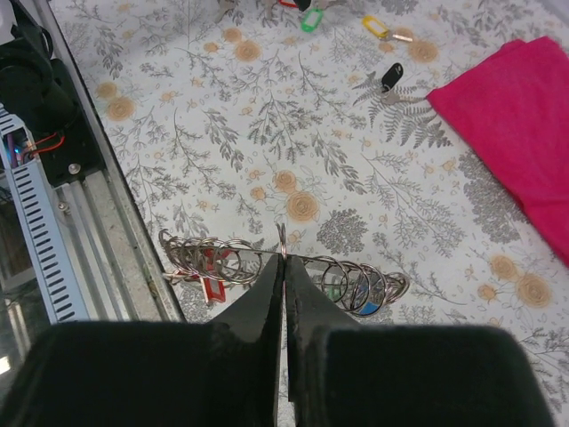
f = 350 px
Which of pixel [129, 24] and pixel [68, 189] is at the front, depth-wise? Pixel [68, 189].
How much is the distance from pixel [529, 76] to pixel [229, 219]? 45.6 centimetres.
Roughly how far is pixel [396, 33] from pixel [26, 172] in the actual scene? 56.2 centimetres.
